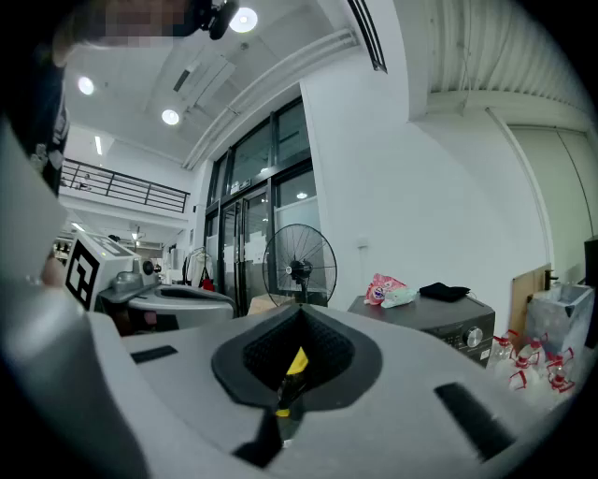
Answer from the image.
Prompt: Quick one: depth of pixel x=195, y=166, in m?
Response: About 3.898 m.

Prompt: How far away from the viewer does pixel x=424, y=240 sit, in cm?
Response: About 91.7 cm.

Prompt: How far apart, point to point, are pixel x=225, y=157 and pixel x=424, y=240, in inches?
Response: About 195.0 in.

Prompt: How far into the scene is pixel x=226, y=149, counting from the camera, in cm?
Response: About 356.0 cm.

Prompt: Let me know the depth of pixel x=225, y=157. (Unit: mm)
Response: About 3690 mm.

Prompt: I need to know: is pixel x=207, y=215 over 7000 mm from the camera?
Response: No.

